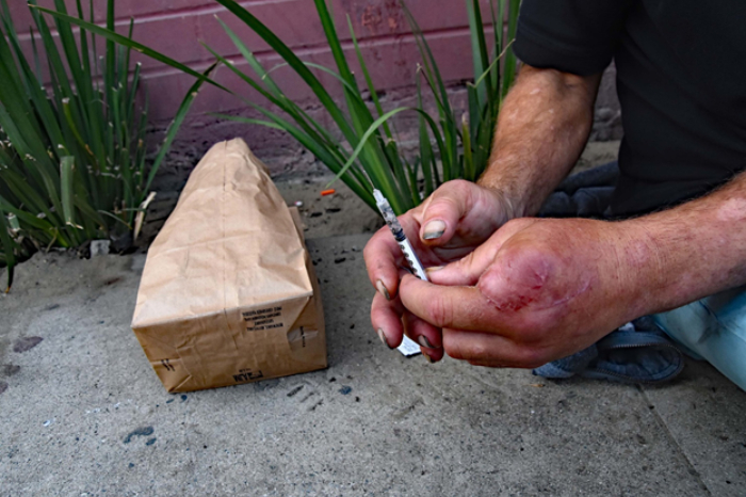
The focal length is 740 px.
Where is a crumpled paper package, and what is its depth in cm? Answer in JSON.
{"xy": [230, 283], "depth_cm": 58.4}
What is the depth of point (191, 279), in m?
0.590
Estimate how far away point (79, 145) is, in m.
0.782
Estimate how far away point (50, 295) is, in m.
0.746
